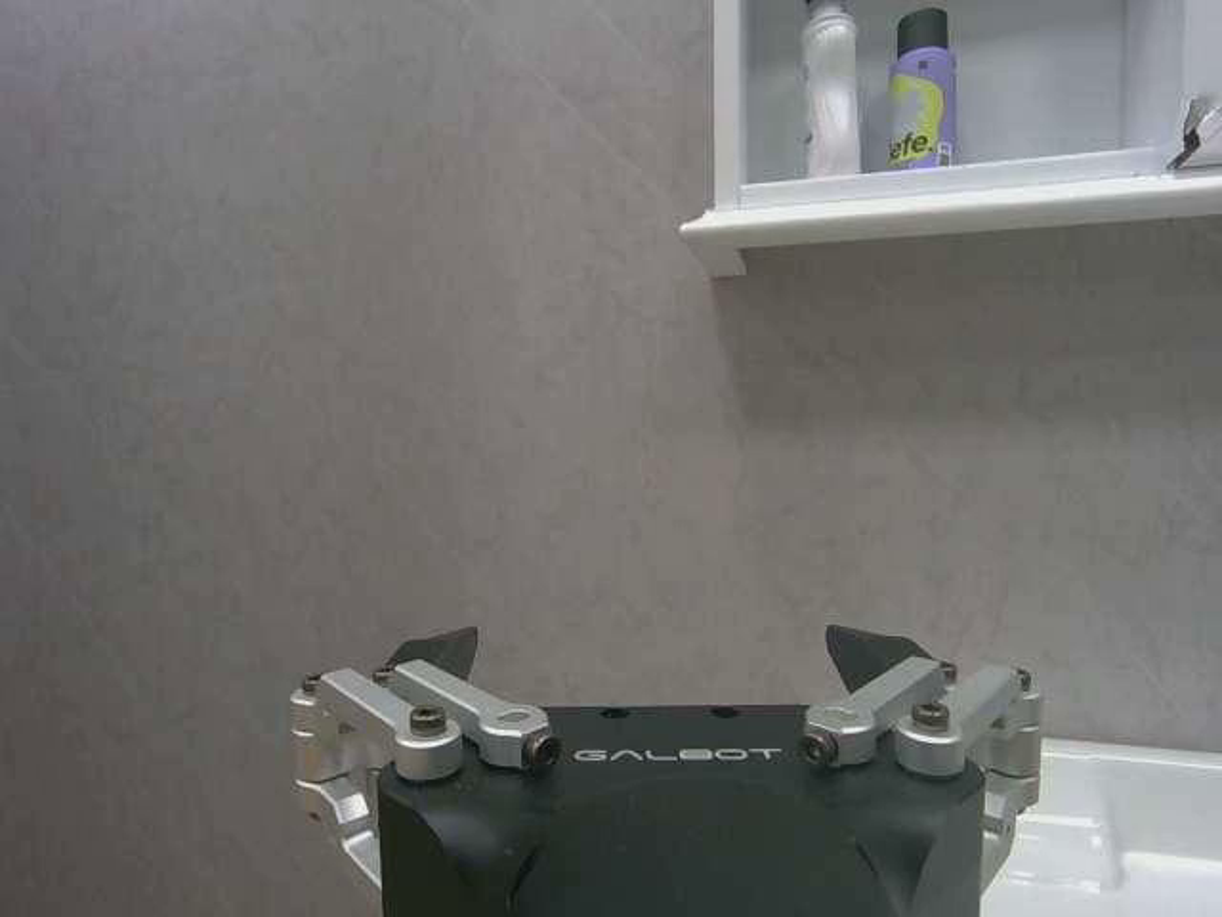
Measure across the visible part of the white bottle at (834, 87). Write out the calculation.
True span: about 3.4 cm
Edge pixels: (806, 89), (855, 87)
Span in pixels = sqrt((855 - 806)^2 + (89 - 87)^2) = 49 px
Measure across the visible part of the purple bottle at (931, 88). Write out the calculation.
True span: about 4.3 cm
Edge pixels: (890, 88), (955, 88)
Span in pixels = 955 - 890 = 65 px
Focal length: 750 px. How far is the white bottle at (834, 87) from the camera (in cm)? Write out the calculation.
Depth = focal length * true span / span in pixels = 750 * 3.4 / 49 = 52.0 cm
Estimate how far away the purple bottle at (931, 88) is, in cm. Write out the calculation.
Depth = focal length * true span / span in pixels = 750 * 4.3 / 65 = 49.6 cm
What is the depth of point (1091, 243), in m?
0.542
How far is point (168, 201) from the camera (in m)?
0.772
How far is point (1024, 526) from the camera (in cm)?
56.3
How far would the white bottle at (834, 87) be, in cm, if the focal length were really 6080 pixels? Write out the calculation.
Depth = focal length * true span / span in pixels = 6080 * 3.4 / 49 = 421.9 cm
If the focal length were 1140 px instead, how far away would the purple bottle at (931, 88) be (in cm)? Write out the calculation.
Depth = focal length * true span / span in pixels = 1140 * 4.3 / 65 = 75.4 cm
